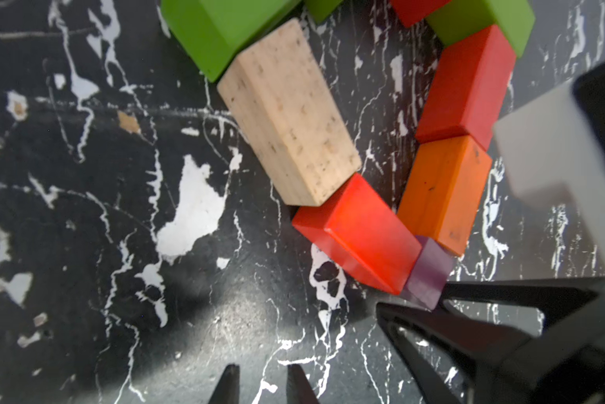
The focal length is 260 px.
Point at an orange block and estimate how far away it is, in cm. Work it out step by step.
Location: (444, 189)
Endpoints: (429, 237), (460, 137)
Span in the image = √((460 - 429)² + (237 - 137)²) = 105 px
Physical span ≈ 5.5 cm
Depth = focal length · physical span / span in the image = 260 · 5.5 / 105 = 13.6 cm
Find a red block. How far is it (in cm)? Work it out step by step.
Location: (475, 64)
Endpoints: (453, 137), (488, 27)
Span in the image = √((488 - 453)² + (137 - 27)²) = 115 px
Physical span ≈ 5.9 cm
Depth = focal length · physical span / span in the image = 260 · 5.9 / 115 = 13.3 cm
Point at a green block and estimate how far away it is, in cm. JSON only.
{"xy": [465, 17], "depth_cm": 14.9}
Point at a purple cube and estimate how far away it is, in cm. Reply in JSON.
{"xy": [434, 265], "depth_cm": 13.8}
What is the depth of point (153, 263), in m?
0.109
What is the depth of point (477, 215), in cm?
20.3
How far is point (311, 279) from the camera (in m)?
0.144
